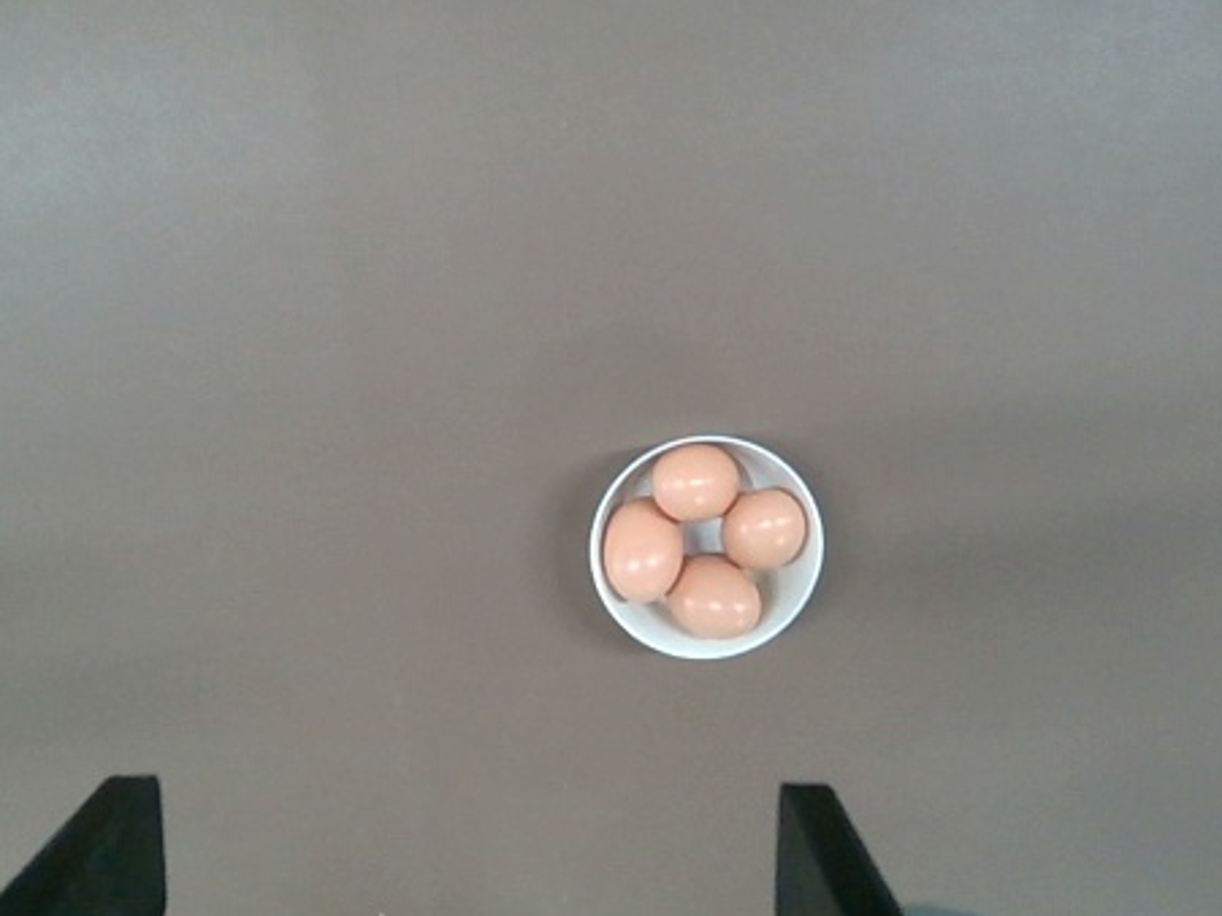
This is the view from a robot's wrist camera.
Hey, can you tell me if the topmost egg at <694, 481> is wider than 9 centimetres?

no

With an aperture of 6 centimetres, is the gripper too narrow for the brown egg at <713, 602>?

no

